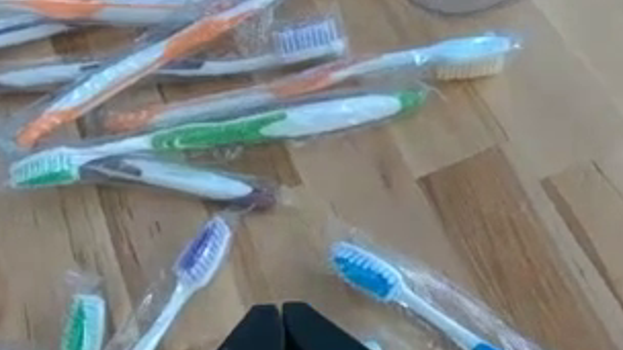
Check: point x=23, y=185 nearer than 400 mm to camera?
Yep
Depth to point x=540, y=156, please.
292 mm
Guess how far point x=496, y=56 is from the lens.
304 mm
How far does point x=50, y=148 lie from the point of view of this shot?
293 mm
